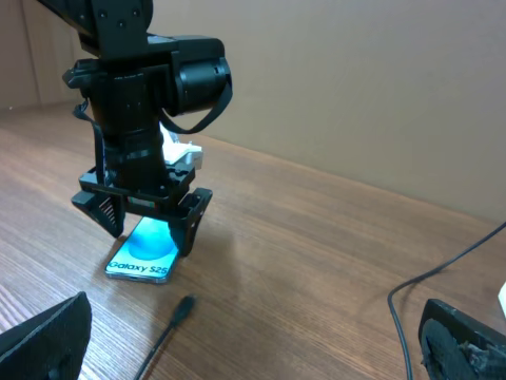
Input: What lateral offset do the fingertips have to make up to be aligned with the phone? Answer in a sentence.
Output: To line the gripper up with the phone, it needs to move 12.2 centimeters to the left.
Input: how far is the phone in front of gripper along the direction its pointing
Answer in a sentence.
Output: Projected onto the approach axis, the distance from the fingertips to the phone comes to 22.8 centimeters.
